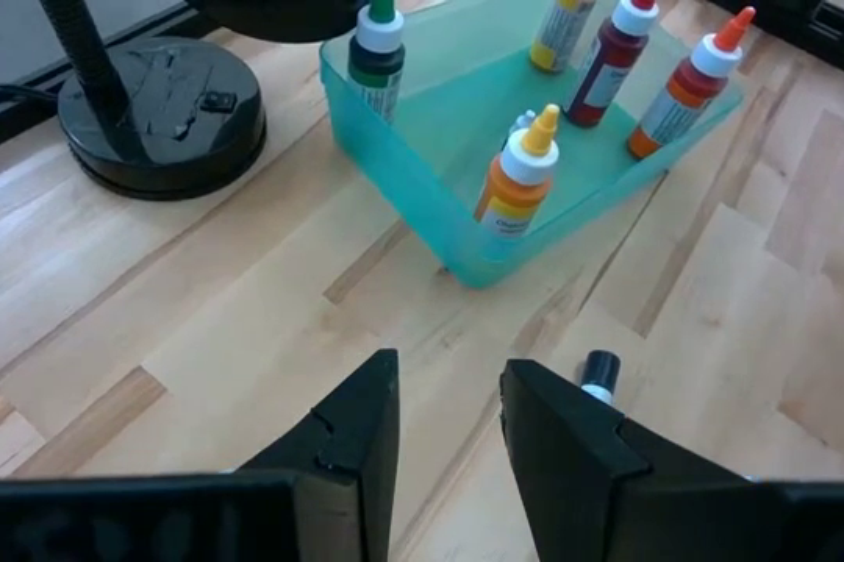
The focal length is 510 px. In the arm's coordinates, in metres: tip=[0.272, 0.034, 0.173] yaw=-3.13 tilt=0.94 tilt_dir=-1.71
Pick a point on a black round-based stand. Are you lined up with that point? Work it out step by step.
Black round-based stand: at (163, 116)
Spot straight below the gripper: (362, 510)
Error right in the picture ≈ -0.144 m
Error up in the picture ≈ 0.221 m
Picture right, in the arm's axes = (cos(yaw), sin(yaw)) = (cos(-3.13), sin(-3.13)) = (-1.000, -0.012)
Picture up, in the arm's axes = (-sin(yaw), cos(yaw)) = (0.012, -1.000)
Move = error right · picture right + error up · picture up = -0.144 · (-1.000, -0.012) + 0.221 · (0.012, -1.000) = (0.147, -0.219) m
Goal = tip + move = (0.272, 0.034) + (0.147, -0.219) = (0.419, -0.185) m
Length of the move = √(0.147² + (-0.219)²) = 0.264 m
Lined up (within 0.02 m)? 0.264 ≥ 0.02, so no
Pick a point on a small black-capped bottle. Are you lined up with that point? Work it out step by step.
Small black-capped bottle: at (596, 375)
Spot straight below the gripper: (362, 510)
Error right in the picture ≈ 0.127 m
Error up in the picture ≈ 0.073 m
Picture right, in the arm's axes = (cos(yaw), sin(yaw)) = (cos(-3.13), sin(-3.13)) = (-1.000, -0.012)
Picture up, in the arm's axes = (-sin(yaw), cos(yaw)) = (0.012, -1.000)
Move = error right · picture right + error up · picture up = 0.127 · (-1.000, -0.012) + 0.073 · (0.012, -1.000) = (-0.126, -0.075) m
Goal = tip + move = (0.272, 0.034) + (-0.126, -0.075) = (0.146, -0.041) m
Length of the move = √((-0.126)² + (-0.075)²) = 0.147 m
Lined up (within 0.02 m)? 0.147 ≥ 0.02, so no
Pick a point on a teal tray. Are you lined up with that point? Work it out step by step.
Teal tray: at (444, 203)
Spot straight below the gripper: (362, 510)
Error right in the picture ≈ 0.030 m
Error up in the picture ≈ 0.151 m
Picture right, in the arm's axes = (cos(yaw), sin(yaw)) = (cos(-3.13), sin(-3.13)) = (-1.000, -0.012)
Picture up, in the arm's axes = (-sin(yaw), cos(yaw)) = (0.012, -1.000)
Move = error right · picture right + error up · picture up = 0.030 · (-1.000, -0.012) + 0.151 · (0.012, -1.000) = (-0.028, -0.151) m
Goal = tip + move = (0.272, 0.034) + (-0.028, -0.151) = (0.244, -0.117) m
Length of the move = √((-0.028)² + (-0.151)²) = 0.154 m
Lined up (within 0.02 m)? 0.154 ≥ 0.02, so no
